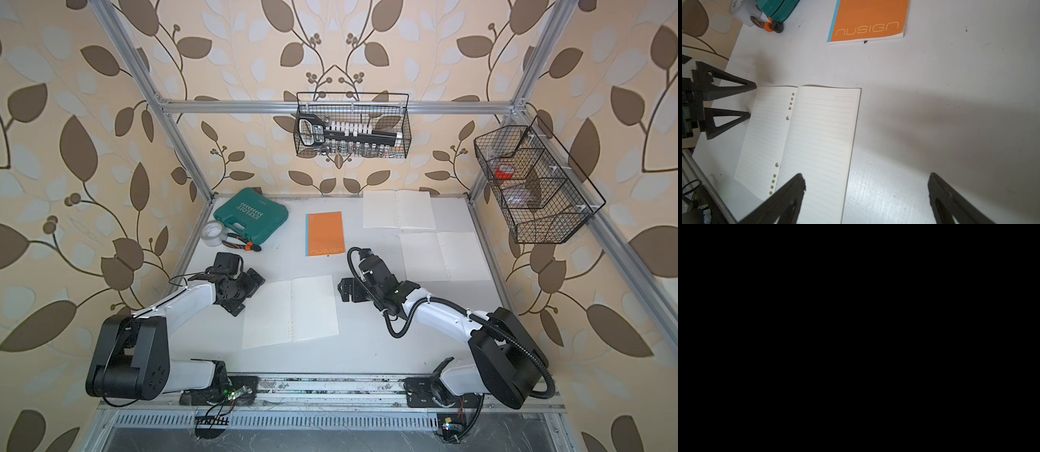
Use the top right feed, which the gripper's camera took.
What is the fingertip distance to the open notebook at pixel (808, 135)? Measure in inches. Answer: 6
